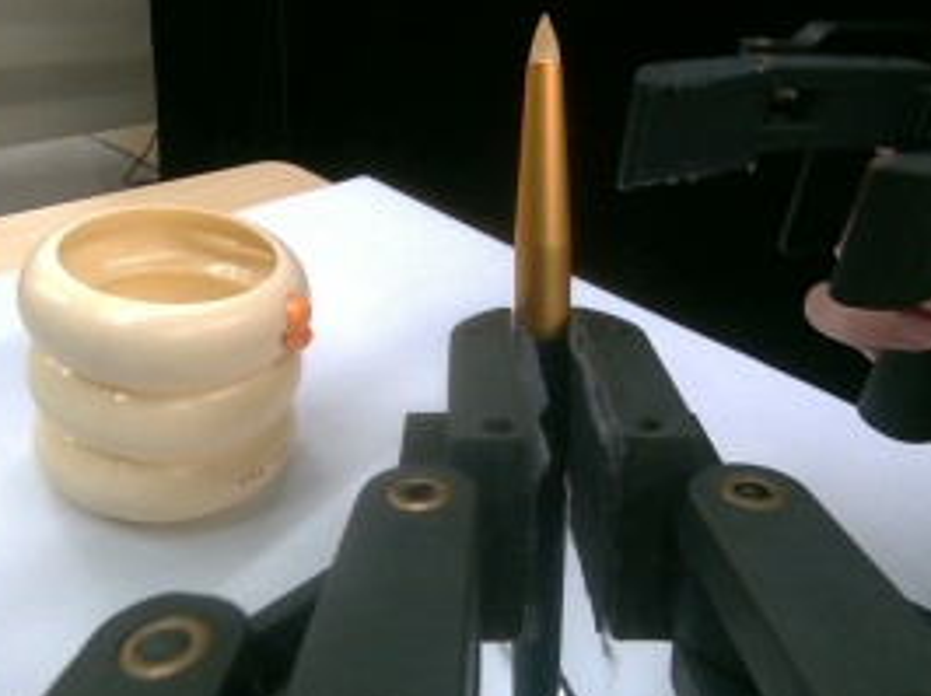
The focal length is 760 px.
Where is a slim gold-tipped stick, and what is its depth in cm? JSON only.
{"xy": [544, 215], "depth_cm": 8.7}
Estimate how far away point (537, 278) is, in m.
0.089
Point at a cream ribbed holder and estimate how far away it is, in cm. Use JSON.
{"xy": [173, 375], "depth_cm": 25.7}
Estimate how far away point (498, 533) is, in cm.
7.2
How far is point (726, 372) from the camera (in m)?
0.495
